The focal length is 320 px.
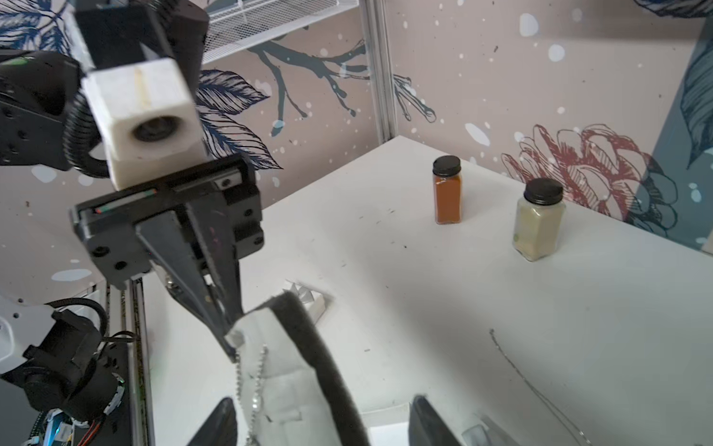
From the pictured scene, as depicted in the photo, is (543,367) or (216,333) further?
(543,367)

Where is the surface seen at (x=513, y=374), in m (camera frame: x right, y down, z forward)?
(0.175, 0.162, 0.385)

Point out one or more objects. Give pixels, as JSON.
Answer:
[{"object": "silver necklace", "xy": [253, 444]}]

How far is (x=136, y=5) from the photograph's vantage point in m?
0.117

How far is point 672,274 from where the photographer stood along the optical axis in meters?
0.449

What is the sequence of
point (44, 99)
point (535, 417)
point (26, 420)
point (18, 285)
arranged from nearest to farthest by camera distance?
1. point (44, 99)
2. point (535, 417)
3. point (26, 420)
4. point (18, 285)

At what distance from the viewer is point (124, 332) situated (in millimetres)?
503

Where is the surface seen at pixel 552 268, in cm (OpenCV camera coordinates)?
(27.2, 6.1, 48.6)

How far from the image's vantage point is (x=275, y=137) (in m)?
0.759

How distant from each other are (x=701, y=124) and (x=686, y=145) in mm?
27

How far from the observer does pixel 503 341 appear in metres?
0.416

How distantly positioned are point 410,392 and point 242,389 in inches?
11.41

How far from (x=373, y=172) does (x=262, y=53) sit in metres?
0.343

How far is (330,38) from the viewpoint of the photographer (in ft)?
2.449

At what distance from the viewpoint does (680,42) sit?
430 millimetres

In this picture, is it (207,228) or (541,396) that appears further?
(541,396)

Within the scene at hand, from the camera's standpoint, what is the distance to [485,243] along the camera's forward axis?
0.543m

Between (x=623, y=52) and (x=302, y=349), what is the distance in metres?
0.575
